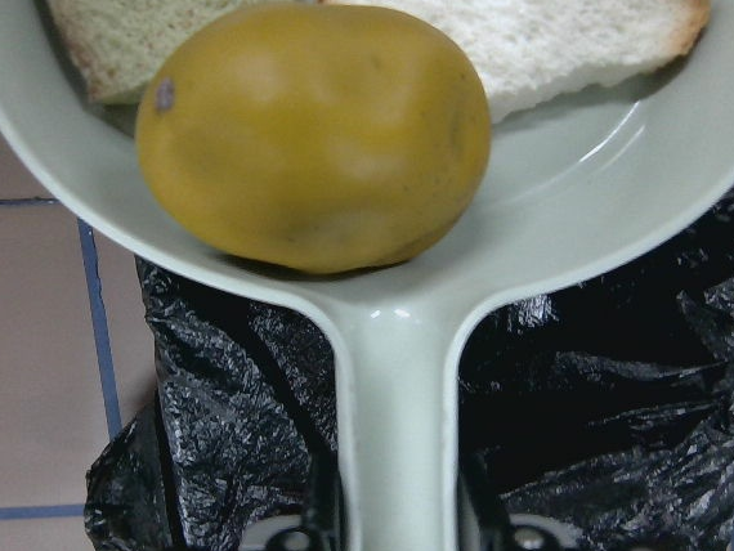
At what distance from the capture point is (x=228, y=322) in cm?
33.1

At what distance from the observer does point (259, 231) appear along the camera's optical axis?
5.36 inches

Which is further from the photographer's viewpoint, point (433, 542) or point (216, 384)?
point (216, 384)

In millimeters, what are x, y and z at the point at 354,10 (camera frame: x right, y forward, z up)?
(-3, 140, 62)

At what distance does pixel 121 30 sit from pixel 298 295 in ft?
0.321

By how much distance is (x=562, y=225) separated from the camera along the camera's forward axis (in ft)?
0.565

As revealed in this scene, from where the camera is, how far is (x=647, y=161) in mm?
174

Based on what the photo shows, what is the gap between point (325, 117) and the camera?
0.412 ft

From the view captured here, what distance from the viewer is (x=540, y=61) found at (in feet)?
0.597

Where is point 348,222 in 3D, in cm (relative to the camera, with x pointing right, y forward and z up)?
(-0.4, 13.7, 1.2)

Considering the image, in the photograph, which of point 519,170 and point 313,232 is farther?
point 519,170

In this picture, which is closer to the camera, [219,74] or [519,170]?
[219,74]

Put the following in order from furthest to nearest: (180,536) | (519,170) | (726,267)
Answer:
(180,536) > (726,267) > (519,170)

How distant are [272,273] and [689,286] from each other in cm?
27.1

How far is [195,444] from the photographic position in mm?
341

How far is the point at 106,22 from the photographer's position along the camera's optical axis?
0.170 meters

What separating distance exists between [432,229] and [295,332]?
0.652ft

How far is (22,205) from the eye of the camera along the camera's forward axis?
1.326 ft

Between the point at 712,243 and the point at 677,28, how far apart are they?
178 mm

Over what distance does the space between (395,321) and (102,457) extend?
31.3cm

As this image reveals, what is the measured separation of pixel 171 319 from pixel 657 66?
0.253 metres

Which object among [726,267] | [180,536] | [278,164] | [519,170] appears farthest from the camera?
[180,536]

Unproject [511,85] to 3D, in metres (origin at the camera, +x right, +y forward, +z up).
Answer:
(0.044, 0.183, 0.058)
